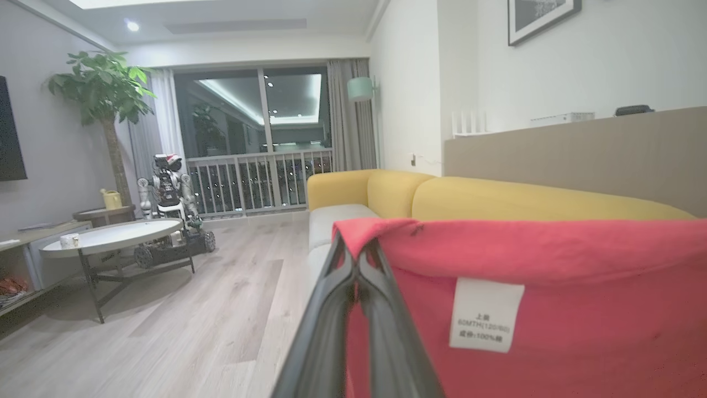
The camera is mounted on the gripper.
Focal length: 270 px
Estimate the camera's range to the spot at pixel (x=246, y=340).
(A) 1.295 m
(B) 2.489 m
A
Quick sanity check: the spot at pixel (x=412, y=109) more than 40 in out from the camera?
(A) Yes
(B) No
A
